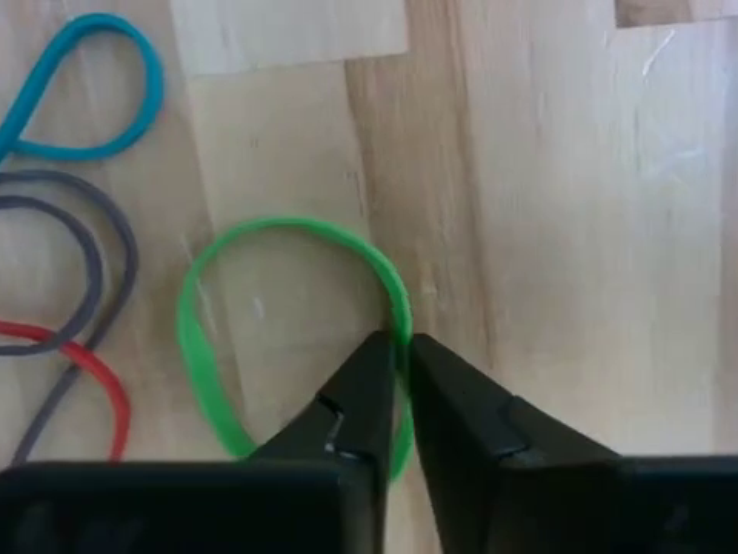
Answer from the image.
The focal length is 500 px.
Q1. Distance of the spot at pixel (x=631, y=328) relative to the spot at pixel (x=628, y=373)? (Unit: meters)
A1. 0.011 m

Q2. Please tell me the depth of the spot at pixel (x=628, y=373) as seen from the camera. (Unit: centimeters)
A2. 11.8 cm

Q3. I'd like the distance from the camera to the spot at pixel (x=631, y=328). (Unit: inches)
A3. 4.6 in

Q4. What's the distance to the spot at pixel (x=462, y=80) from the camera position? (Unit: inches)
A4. 3.9 in

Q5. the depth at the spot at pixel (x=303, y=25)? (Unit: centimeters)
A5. 9.4 cm

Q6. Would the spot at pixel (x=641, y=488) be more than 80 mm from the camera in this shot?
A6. No

